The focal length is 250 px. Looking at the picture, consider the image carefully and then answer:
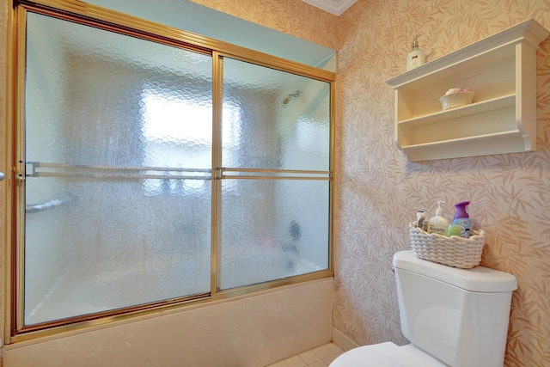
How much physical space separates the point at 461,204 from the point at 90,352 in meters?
1.73

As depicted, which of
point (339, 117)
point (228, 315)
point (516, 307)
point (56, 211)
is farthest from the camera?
point (339, 117)

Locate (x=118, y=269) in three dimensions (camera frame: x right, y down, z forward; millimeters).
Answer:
(-770, 422, 1213)

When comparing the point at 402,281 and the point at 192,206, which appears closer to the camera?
the point at 402,281

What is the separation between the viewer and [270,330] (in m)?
1.53

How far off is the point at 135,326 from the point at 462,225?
1530mm

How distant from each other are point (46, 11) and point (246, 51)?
0.92 metres

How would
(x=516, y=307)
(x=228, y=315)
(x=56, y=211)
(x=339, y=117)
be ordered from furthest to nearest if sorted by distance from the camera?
(x=339, y=117) > (x=228, y=315) > (x=56, y=211) > (x=516, y=307)

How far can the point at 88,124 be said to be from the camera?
1.15 m

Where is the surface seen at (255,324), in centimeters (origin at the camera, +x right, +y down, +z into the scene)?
(-12, 85, 149)

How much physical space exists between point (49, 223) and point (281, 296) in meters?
1.26

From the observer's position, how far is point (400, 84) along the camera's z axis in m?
1.20

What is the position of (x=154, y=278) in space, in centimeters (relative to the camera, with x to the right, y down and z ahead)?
(-63, 49, 129)

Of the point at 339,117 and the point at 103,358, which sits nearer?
the point at 103,358

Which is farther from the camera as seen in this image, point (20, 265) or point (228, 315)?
point (228, 315)

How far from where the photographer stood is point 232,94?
1.47 m

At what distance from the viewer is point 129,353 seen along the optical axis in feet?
3.89

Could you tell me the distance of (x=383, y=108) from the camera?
1421mm

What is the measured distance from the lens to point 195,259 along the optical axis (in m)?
1.38

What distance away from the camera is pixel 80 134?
113 centimetres

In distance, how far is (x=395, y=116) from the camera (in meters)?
1.23

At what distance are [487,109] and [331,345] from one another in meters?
1.66

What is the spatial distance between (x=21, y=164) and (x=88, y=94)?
40 centimetres
